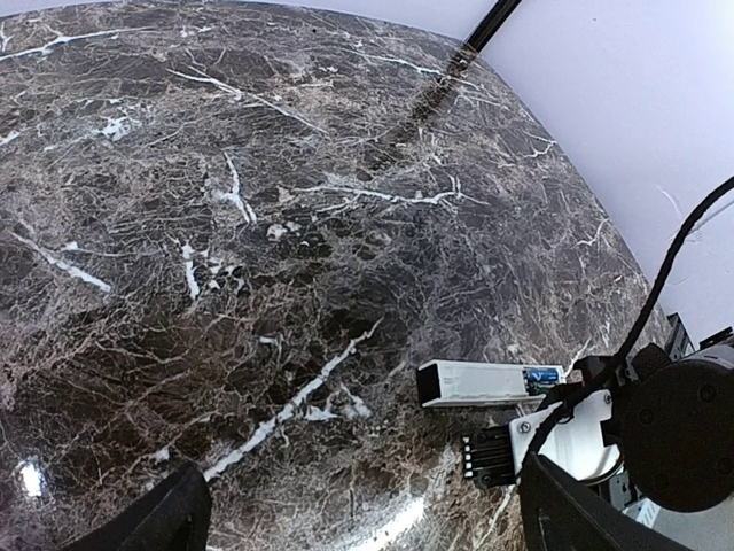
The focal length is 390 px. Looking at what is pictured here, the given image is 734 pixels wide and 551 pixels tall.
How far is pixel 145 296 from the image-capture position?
0.214 m

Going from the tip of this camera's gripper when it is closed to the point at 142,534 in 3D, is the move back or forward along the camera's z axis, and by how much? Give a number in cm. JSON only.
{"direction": "back", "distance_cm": 3.4}

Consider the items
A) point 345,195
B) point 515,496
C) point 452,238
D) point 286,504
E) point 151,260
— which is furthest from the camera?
point 452,238

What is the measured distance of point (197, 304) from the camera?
22.8 cm

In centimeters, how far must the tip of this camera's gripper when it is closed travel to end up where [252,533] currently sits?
13.5

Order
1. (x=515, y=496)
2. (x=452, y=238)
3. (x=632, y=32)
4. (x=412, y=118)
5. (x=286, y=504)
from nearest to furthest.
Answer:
(x=286, y=504)
(x=515, y=496)
(x=452, y=238)
(x=412, y=118)
(x=632, y=32)

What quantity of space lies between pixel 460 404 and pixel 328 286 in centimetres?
12.8

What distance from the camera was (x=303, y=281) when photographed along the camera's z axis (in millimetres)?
270

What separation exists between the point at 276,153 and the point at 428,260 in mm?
157

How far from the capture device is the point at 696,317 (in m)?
0.568

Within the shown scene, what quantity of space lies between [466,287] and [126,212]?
0.278 m

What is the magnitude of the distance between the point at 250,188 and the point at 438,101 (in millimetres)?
332

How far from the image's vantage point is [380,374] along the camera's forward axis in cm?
26.1

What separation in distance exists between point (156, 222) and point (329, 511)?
8.40 inches

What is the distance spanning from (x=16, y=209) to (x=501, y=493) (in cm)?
40.2

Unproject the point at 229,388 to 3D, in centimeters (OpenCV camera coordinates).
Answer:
(-7.4, 6.4, 21.4)

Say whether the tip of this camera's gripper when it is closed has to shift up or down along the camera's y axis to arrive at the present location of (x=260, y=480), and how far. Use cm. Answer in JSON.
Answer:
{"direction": "down", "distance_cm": 5.9}

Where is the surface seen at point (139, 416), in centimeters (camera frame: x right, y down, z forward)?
(-11.8, 7.5, 18.2)

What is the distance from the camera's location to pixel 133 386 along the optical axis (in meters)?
0.188

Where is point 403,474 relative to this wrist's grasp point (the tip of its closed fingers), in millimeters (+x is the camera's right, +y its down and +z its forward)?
(27, 74, 140)

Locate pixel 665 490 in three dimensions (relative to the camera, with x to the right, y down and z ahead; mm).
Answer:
(112, 78, 98)

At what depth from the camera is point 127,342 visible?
0.197 metres

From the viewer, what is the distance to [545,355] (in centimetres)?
34.8

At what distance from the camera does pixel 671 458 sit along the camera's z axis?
9.9cm

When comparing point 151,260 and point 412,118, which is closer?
point 151,260

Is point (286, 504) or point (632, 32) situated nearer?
point (286, 504)

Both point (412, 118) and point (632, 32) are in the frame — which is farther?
point (632, 32)
